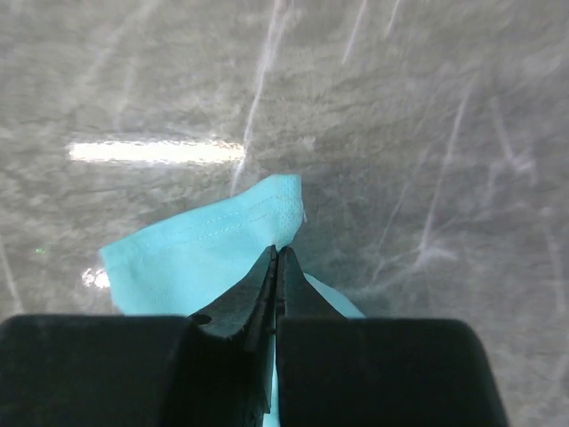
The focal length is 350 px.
Determine the additional camera distance of the spot at pixel x=132, y=286 over the spot at pixel x=531, y=28. (Unit: cm) A rough figure will do. Answer in a sentence.
Seen from the camera, the spot at pixel x=132, y=286 lies further off than the spot at pixel x=531, y=28 by about 4 centimetres.

What's the camera depth reading for the spot at pixel x=401, y=112 (cm)? A rough figure will do. Answer in a sentence.
The image puts the spot at pixel x=401, y=112 at a depth of 19 centimetres.

If I'm looking through this camera, how far away is the spot at pixel x=542, y=375 (cm)? A rough figure will do. Answer in a sentence.
Seen from the camera, the spot at pixel x=542, y=375 lies at a depth of 22 centimetres.

What is the depth value of the spot at pixel x=312, y=116 (cm)? A rough figure will do. Answer in a sentence.
Relative to the camera, the spot at pixel x=312, y=116 sits at a depth of 20 centimetres.

